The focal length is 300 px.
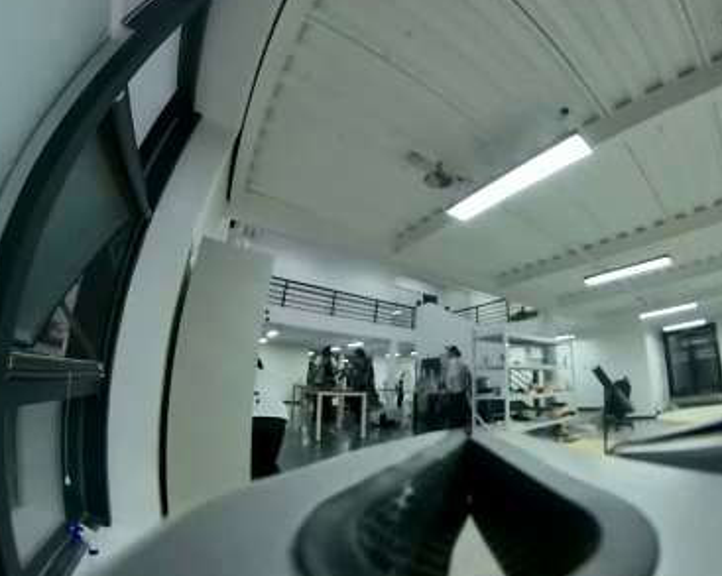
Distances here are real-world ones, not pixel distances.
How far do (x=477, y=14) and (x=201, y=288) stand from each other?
6.065 ft

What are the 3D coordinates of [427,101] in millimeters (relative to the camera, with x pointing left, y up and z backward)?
(-349, 1145, -1590)

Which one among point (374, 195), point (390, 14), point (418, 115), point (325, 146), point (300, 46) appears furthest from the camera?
point (374, 195)

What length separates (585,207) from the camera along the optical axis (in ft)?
7.085

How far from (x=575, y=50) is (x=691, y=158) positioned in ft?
4.711

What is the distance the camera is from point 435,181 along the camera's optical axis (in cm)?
177.5

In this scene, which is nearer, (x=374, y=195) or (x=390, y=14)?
(x=390, y=14)

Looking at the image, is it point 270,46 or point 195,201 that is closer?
point 270,46

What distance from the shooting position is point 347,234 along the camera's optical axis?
10.731 ft

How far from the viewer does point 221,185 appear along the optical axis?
2.032m

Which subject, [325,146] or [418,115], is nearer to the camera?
[418,115]

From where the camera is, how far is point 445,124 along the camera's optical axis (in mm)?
1729

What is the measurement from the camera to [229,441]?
1.347 m

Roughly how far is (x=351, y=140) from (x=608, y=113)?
1760 mm

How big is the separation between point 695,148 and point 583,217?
1.252 meters

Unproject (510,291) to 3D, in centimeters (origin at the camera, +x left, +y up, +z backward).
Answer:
(-227.5, -6.5, -412.4)

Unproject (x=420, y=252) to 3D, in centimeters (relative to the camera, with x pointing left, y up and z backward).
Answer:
(-70.3, 43.5, -352.5)

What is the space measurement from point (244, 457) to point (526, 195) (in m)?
2.736

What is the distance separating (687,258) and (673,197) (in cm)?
183.3

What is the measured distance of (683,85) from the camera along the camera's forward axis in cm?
76.3

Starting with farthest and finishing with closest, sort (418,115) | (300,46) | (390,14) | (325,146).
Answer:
(325,146)
(418,115)
(300,46)
(390,14)

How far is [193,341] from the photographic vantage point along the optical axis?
1.388m

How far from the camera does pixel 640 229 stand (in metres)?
2.187
